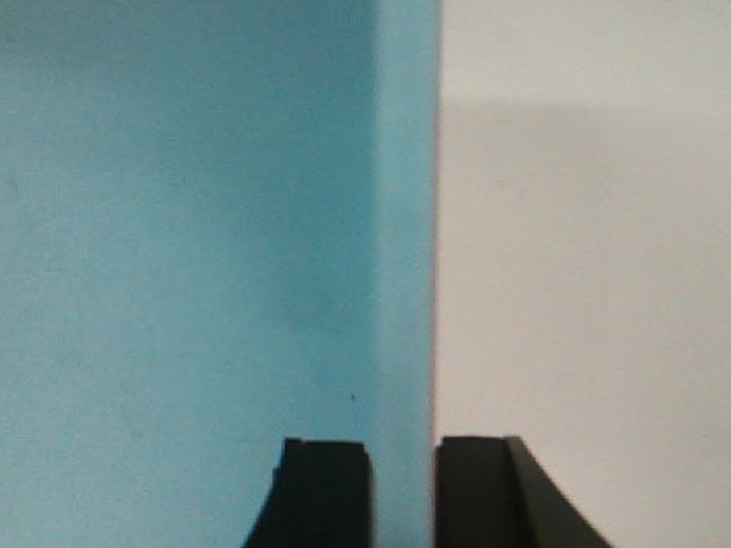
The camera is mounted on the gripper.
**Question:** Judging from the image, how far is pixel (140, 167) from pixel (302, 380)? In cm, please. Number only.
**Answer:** 6.6

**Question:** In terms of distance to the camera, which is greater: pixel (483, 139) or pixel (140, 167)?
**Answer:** pixel (483, 139)

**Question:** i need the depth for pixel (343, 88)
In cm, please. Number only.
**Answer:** 19.4

